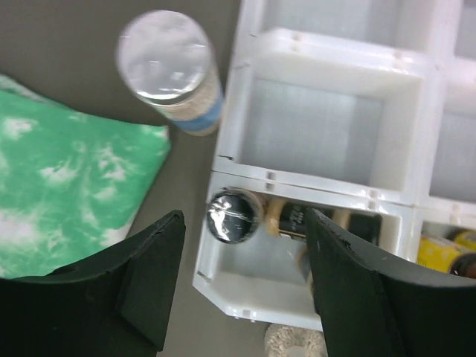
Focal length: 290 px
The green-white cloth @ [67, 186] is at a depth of 0.302 m.
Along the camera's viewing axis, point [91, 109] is 0.328 m out.
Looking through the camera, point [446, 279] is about 0.063 m away.
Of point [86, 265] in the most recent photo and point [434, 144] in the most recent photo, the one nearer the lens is point [86, 265] in the most recent photo.
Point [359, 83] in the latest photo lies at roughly 0.281 m from the camera.
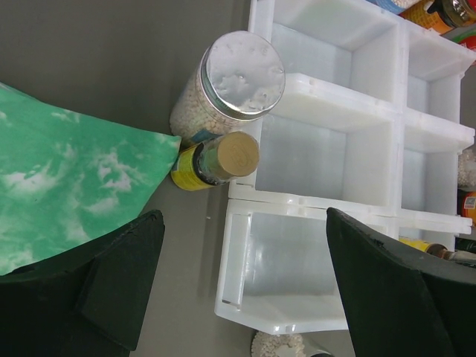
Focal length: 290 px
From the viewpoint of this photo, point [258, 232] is 0.347 m away.
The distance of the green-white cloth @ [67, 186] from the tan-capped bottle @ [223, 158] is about 0.156 m.
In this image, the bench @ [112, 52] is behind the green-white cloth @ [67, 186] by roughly 0.048 m.
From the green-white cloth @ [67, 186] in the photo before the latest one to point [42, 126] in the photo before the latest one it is 0.066 m.
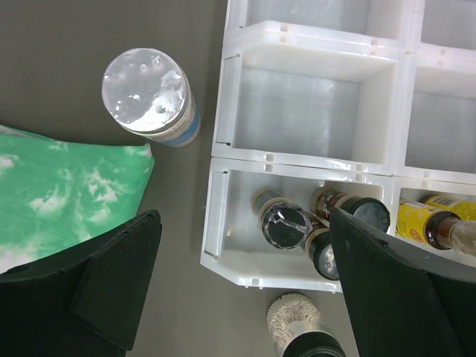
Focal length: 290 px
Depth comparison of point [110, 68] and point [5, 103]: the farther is point [5, 103].
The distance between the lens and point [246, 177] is 0.349 m.
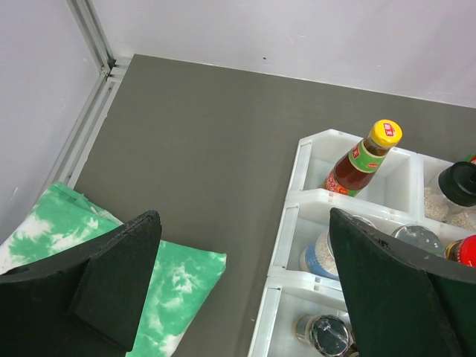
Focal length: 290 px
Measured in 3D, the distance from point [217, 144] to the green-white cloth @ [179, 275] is 0.247 m.
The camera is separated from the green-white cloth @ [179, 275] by 0.378 m.
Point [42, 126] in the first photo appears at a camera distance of 0.296 m.
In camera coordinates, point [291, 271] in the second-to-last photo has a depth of 0.304 m.
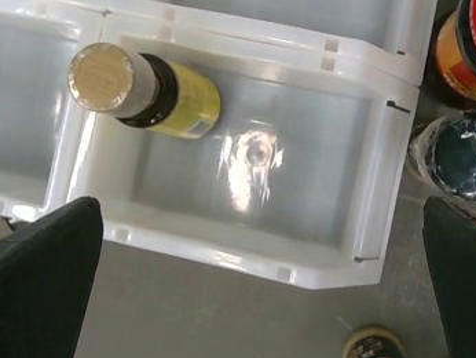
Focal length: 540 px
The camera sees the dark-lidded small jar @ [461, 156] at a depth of 0.240 m.
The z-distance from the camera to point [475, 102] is 0.305 m.
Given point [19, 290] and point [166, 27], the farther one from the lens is point [166, 27].
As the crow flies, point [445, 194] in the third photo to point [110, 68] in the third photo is 0.371 m.
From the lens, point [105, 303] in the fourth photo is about 0.092 m away.
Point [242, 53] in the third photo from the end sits 0.298 m from the camera.
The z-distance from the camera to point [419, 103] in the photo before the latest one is 0.613 m.
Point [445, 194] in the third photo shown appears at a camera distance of 0.339 m.
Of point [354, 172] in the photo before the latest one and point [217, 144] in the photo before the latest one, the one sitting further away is point [217, 144] in the photo before the latest one.
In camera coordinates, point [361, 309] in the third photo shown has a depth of 0.108 m.
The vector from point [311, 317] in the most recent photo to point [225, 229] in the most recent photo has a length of 0.083 m.
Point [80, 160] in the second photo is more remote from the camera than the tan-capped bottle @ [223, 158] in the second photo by 0.071 m.
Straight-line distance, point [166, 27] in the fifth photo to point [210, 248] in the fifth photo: 0.120 m.
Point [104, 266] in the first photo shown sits 0.078 m from the camera.
